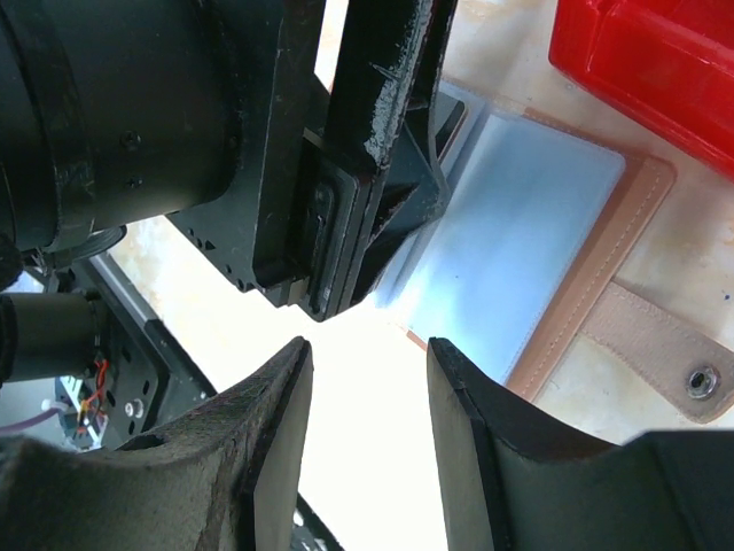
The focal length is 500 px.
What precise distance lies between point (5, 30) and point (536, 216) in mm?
159

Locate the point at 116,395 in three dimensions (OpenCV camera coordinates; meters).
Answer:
(-0.181, 0.087, 0.363)

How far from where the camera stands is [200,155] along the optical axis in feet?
0.34

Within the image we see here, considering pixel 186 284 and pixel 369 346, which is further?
pixel 186 284

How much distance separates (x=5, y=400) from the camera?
46.7 centimetres

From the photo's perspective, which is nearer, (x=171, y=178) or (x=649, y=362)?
(x=171, y=178)

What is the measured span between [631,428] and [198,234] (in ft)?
0.49

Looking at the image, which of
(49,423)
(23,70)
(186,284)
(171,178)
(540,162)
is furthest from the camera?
(49,423)

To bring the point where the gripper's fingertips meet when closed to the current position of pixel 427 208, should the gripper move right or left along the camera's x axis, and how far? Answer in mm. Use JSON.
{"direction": "right", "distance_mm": 22}

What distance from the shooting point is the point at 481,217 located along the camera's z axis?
0.647 feet

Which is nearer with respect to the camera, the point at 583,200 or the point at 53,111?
the point at 53,111

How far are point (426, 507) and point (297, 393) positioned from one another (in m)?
0.12

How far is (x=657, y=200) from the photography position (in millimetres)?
158

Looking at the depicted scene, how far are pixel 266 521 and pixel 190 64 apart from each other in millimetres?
86

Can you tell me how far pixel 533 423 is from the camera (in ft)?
0.27

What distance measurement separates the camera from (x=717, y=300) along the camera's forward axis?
0.483 ft

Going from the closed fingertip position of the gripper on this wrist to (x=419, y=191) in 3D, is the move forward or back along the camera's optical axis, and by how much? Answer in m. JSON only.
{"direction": "forward", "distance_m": 0.027}

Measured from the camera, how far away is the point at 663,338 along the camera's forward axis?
156mm

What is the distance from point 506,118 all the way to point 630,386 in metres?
0.11

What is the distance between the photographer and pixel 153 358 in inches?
13.31

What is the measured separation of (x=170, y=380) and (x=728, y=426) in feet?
1.01

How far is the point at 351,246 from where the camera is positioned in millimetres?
130

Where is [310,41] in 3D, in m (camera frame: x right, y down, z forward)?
(-0.011, -0.045, 0.096)

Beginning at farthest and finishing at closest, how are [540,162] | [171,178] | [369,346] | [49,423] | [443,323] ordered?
[49,423], [369,346], [443,323], [540,162], [171,178]

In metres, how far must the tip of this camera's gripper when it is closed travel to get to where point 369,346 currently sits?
0.08

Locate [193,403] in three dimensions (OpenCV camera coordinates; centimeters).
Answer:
(-11.0, 8.1, 31.8)

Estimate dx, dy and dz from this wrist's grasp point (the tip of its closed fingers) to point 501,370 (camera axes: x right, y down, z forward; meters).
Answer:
(0.051, 0.015, 0.042)
